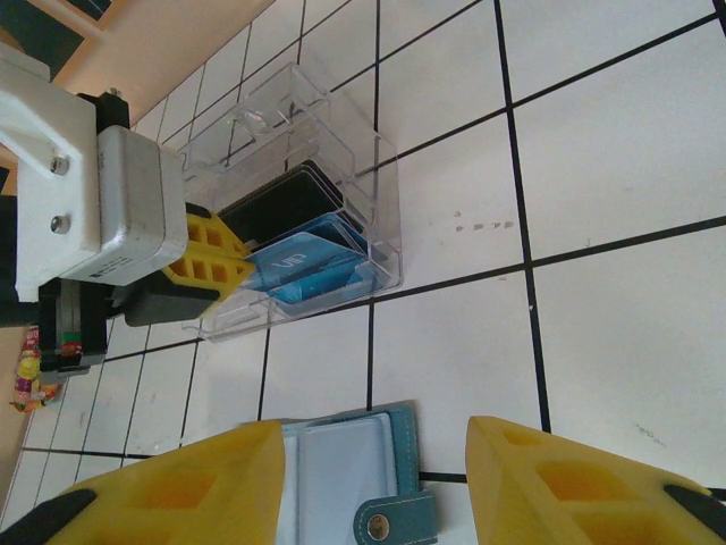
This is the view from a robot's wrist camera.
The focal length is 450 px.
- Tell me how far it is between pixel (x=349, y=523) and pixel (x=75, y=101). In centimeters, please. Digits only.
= 22.4
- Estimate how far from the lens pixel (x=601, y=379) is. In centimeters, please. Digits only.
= 18.7
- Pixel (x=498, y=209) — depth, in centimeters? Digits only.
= 24.4
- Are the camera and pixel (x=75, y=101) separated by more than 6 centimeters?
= Yep.
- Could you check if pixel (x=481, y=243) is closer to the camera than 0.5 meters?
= Yep.
